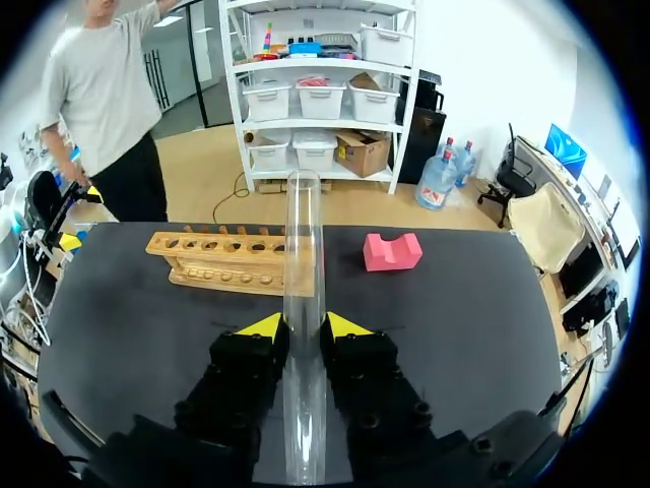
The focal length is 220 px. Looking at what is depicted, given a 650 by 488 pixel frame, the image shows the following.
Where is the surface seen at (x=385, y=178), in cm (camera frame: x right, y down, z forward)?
(57.5, -45.5, 156.1)

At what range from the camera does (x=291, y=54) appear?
3.035 feet

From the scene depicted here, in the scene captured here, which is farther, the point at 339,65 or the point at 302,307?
the point at 339,65

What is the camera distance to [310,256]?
116mm

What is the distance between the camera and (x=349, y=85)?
1084mm

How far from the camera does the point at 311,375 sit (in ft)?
0.296

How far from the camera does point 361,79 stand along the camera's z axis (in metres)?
1.163

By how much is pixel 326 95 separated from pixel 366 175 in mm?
660

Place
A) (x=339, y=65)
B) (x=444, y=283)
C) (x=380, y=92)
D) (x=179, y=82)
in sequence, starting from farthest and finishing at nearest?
(x=179, y=82) → (x=380, y=92) → (x=339, y=65) → (x=444, y=283)

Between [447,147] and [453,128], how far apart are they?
38.2 cm

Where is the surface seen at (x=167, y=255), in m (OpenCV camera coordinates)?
(-0.187, 0.024, 0.233)

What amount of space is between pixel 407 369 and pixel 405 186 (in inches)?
69.59

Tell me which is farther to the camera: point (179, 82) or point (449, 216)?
point (179, 82)

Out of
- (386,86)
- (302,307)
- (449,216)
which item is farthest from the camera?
(449,216)

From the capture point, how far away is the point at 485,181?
188.2 centimetres

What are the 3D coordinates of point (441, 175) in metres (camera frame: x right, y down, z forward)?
(0.925, -0.439, 1.285)

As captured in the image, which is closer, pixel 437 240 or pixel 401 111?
pixel 437 240

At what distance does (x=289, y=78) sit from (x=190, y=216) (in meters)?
1.359

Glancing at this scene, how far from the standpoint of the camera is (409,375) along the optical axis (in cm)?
20.7

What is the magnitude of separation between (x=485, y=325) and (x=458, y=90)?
2040 mm

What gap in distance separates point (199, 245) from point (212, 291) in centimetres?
8.7

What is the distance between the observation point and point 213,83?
7.718 feet

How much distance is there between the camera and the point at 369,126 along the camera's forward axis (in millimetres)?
1219
